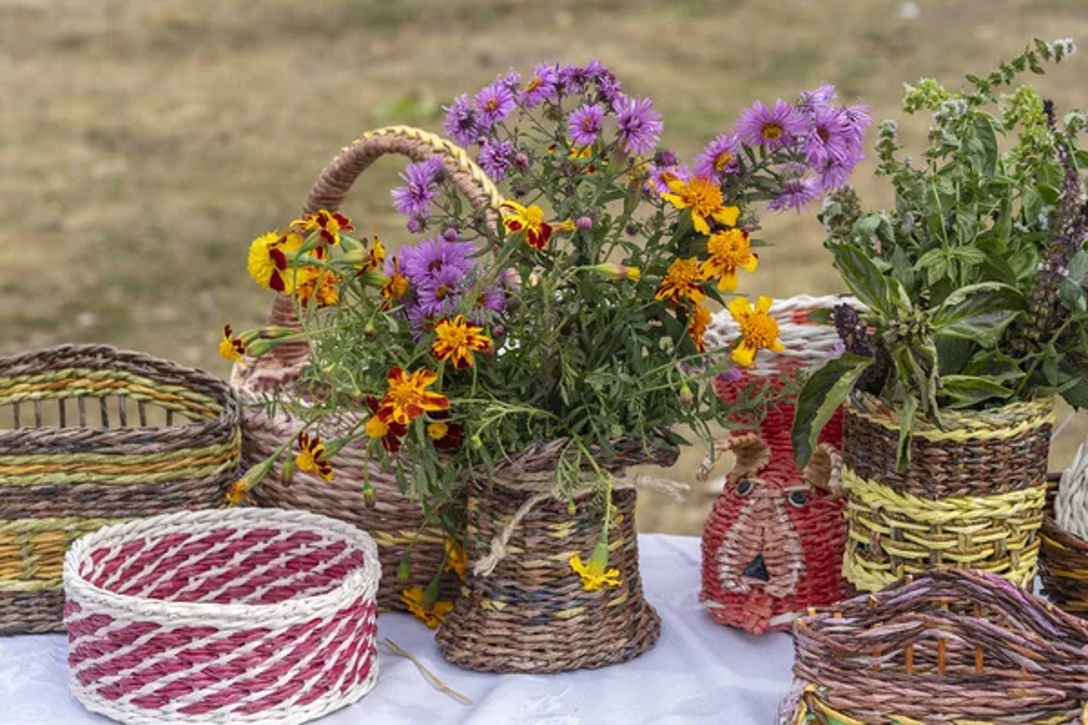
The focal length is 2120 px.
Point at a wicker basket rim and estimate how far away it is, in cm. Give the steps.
Location: (223, 608)
Endpoints: (64, 571), (376, 557)
Size in the image = sqrt((376 - 64)^2 + (571 - 557)^2) = 312 px
True size: about 21.5 cm
Distance from the camera = focal length * true size / size in the image = 2120 * 21.5 / 312 = 146.1 cm
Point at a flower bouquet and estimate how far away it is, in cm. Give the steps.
Location: (535, 339)
Endpoints: (443, 649), (622, 95)
Size in the image = sqrt((622 - 443)^2 + (649 - 95)^2) = 582 px
True size: about 39.0 cm
Distance from the camera = focal length * true size / size in the image = 2120 * 39.0 / 582 = 142.1 cm
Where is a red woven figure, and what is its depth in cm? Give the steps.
Location: (773, 528)
Endpoints: (760, 633), (791, 405)
Size in the image = sqrt((791 - 760)^2 + (633 - 405)^2) = 230 px
True size: about 16.8 cm
Distance from the camera = focal length * true size / size in the image = 2120 * 16.8 / 230 = 154.9 cm
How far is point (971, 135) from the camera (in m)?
1.428
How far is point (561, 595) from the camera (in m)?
1.471
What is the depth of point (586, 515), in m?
1.465
